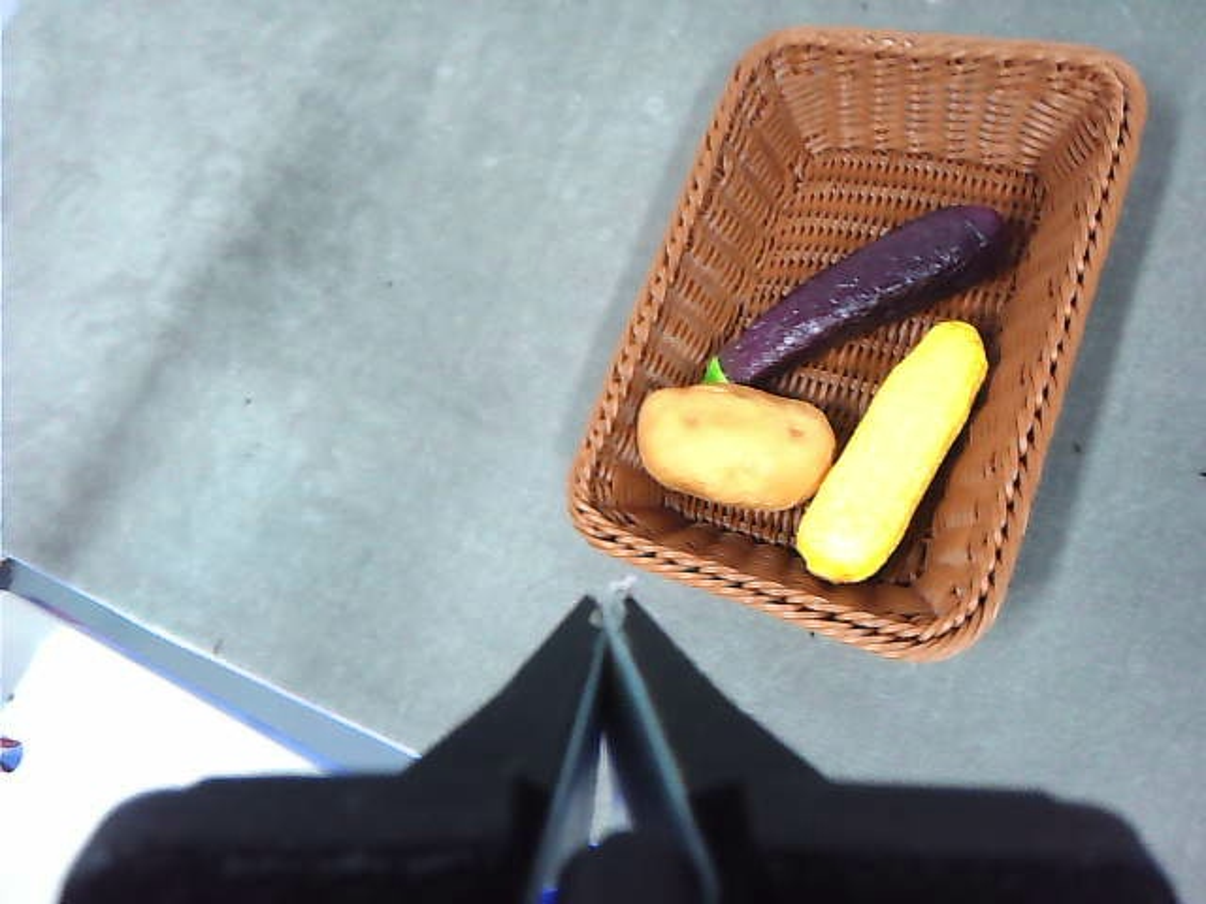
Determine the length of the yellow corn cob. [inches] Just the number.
5.3

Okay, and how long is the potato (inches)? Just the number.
3.5

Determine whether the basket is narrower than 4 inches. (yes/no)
No.

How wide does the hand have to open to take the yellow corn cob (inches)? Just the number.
1.5

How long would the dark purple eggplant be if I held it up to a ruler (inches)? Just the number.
5.9

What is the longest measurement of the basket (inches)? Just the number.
11.4

